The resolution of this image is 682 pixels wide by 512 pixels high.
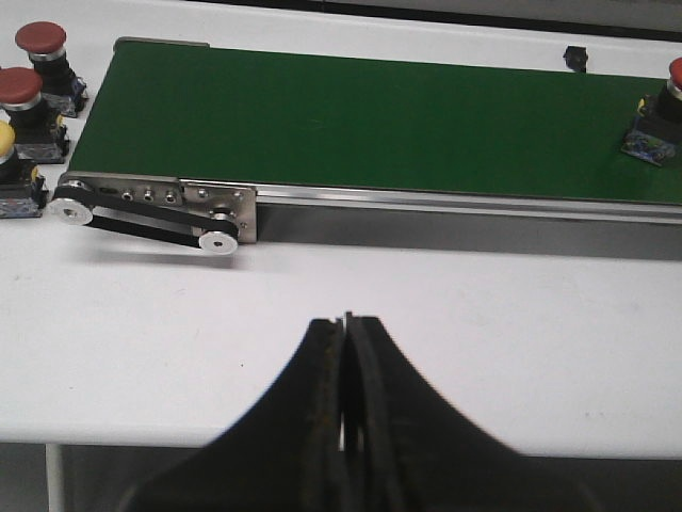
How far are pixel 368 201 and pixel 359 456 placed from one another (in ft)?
0.950

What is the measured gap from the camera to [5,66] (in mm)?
511

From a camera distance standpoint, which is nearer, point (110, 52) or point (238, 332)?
point (238, 332)

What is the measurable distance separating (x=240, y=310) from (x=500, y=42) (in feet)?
1.463

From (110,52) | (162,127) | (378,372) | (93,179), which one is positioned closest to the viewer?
(378,372)

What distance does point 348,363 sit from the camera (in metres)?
0.109

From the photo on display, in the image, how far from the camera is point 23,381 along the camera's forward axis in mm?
340

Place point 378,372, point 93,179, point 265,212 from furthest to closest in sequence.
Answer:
1. point 265,212
2. point 93,179
3. point 378,372

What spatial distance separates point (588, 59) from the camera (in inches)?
23.58

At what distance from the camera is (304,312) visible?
0.388 meters

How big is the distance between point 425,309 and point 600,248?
17.0 centimetres

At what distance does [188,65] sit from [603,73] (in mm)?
447

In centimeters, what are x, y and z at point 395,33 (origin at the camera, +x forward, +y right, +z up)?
(60.7, 6.2, 22.9)

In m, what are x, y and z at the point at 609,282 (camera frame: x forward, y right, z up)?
(0.428, 0.217, -0.040)

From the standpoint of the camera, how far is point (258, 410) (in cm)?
7.9

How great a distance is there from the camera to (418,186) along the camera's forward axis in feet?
1.238

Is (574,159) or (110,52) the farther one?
(110,52)

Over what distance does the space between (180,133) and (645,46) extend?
55.3cm

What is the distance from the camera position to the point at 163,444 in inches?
12.97

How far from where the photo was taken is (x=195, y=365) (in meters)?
0.356

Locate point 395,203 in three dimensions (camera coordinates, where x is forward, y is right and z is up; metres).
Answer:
(0.378, 0.039, 0.021)

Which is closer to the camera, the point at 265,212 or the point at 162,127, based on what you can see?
the point at 162,127

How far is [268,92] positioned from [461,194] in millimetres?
175
